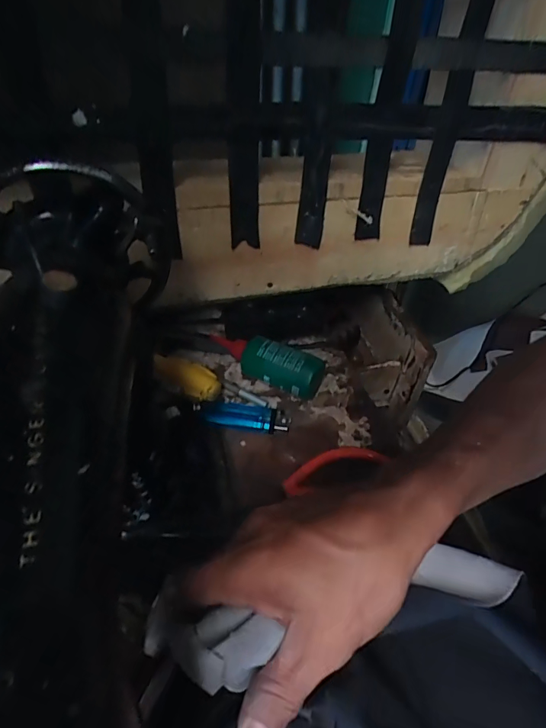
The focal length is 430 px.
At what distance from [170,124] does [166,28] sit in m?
0.064

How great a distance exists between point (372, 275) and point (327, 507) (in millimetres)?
356

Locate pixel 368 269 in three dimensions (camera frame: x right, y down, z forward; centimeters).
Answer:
(11.4, -11.2, 50.9)

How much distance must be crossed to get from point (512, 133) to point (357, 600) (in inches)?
19.79

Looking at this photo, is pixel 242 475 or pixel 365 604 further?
pixel 242 475

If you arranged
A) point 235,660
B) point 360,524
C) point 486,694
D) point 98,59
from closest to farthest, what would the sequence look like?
point 235,660
point 360,524
point 486,694
point 98,59

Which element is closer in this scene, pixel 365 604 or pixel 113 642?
pixel 365 604

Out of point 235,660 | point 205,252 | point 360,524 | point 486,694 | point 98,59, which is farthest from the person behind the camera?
point 205,252

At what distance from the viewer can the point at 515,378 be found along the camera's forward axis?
0.288 metres

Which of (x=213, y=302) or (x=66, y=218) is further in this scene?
(x=213, y=302)

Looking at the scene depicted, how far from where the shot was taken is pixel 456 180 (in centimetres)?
48.1

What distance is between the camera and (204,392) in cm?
38.4

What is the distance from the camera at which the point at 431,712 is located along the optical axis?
0.240 m

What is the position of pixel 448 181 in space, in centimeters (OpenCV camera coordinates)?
(19.7, -20.5, 47.9)

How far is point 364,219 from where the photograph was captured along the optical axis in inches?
17.96

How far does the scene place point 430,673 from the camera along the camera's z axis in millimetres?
251

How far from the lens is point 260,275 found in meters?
0.469

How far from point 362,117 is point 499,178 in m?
0.208

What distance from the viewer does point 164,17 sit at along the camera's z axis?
315 mm

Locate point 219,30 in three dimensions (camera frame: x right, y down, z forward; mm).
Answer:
(-40, -250, 321)

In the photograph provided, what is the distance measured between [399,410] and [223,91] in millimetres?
418

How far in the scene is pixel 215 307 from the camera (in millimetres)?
467

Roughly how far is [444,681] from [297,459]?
17.4 centimetres
